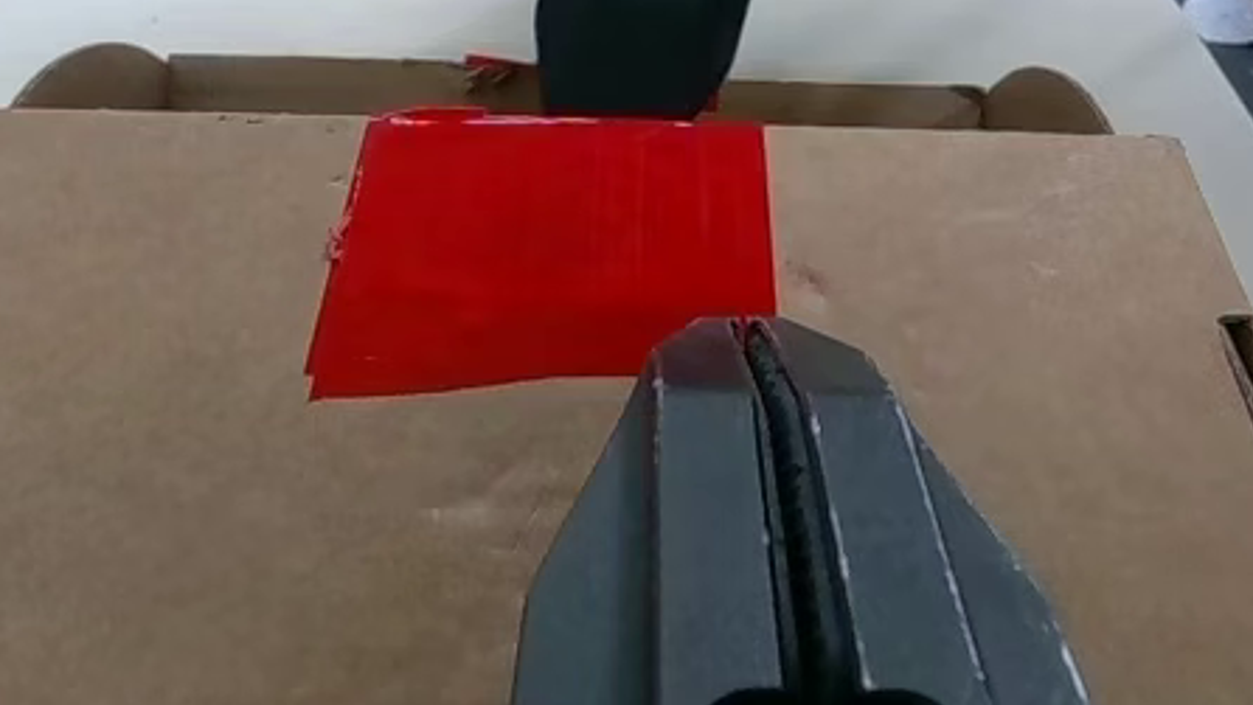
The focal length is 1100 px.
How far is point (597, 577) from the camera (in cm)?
6.5
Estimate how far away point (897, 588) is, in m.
0.06
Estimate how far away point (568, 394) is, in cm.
10.1
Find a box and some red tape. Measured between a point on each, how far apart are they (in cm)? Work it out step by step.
Box: at (141, 627), depth ≈ 8.9 cm
Red tape: at (509, 248), depth ≈ 11.4 cm
Gap in the image plane ≈ 4.2 cm
Depth gap = 11.4 - 8.9 = 2.5 cm
Straight-line distance = √(gap in the image plane² + depth gap²) = √(4.2² + 2.5²) = 4.9 cm
